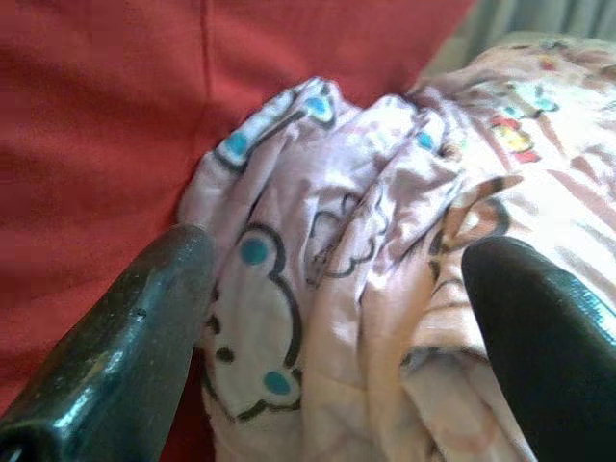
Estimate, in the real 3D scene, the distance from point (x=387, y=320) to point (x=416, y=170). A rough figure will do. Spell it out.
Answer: One hundred seventy-four millimetres.
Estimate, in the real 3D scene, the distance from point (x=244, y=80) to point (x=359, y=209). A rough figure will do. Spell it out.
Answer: One hundred sixty-two millimetres.
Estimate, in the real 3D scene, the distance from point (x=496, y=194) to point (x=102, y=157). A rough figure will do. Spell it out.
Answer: Three hundred forty-one millimetres.
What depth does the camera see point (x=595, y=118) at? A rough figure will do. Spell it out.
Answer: Seven hundred sixteen millimetres.
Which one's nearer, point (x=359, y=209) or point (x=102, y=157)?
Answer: Point (x=102, y=157).
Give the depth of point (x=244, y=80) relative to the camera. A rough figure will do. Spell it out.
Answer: Three hundred forty-seven millimetres.
